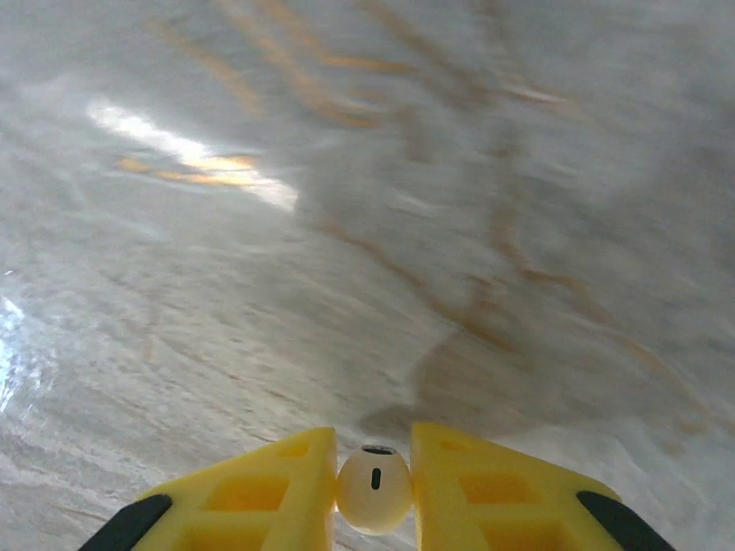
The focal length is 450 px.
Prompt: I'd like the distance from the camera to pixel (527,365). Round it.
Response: 8 cm

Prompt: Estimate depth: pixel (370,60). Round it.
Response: 6 cm

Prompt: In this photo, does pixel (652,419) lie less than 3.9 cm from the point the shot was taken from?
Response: No

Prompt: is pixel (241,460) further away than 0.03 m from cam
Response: Yes

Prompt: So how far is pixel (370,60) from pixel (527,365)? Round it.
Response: 6 cm

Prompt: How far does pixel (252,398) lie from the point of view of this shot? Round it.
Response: 10 cm

